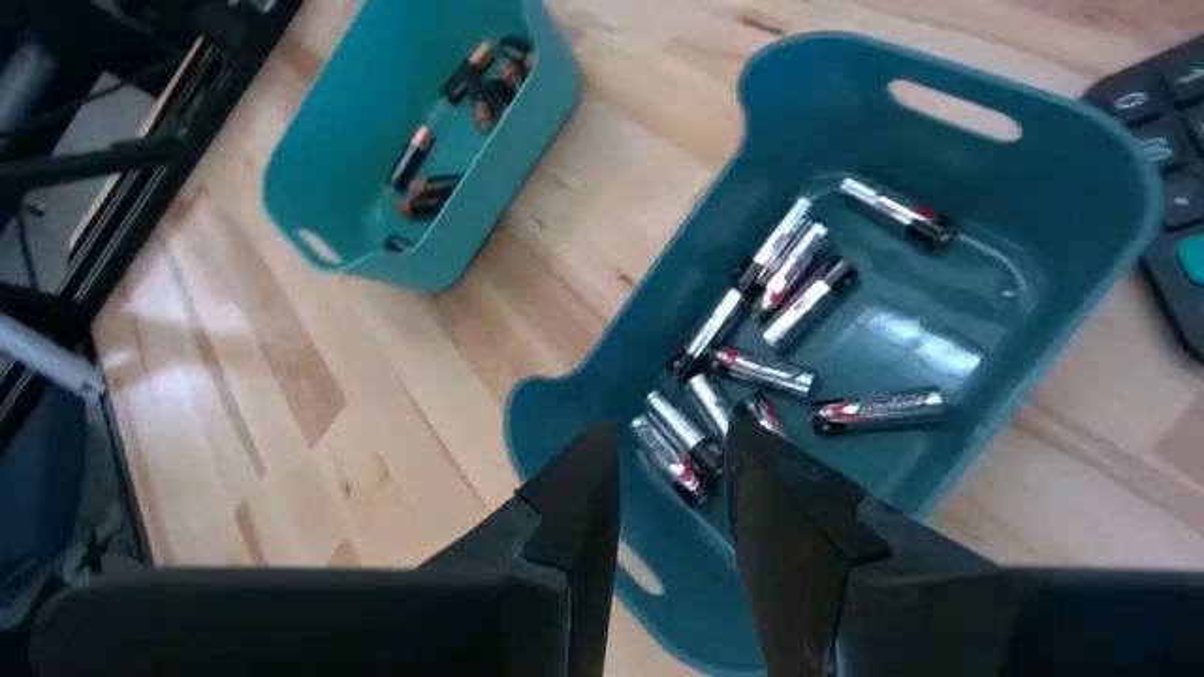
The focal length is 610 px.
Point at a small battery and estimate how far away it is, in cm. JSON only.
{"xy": [909, 407], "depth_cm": 23.5}
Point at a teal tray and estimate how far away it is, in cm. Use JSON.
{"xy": [373, 96], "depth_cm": 41.5}
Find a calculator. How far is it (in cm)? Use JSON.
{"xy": [1152, 94], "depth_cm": 21.7}
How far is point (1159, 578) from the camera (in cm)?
3.6
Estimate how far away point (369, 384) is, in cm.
41.3
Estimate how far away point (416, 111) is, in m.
0.436
